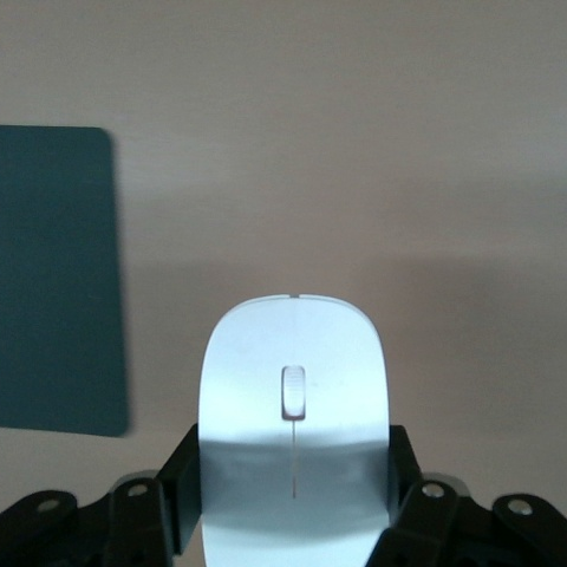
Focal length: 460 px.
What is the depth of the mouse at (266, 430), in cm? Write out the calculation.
Actual size ≈ 5.6 cm
Opposite edges: (199, 431), (388, 429)
Apparent size = √((388 − 199)² + (431 − 429)²) = 189 px
Distance from the camera = focal length × actual size / apparent size = 460 × 5.6 / 189 = 13.6 cm
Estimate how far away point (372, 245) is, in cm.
28.1
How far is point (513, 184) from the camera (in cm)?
26.8
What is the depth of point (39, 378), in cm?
31.7
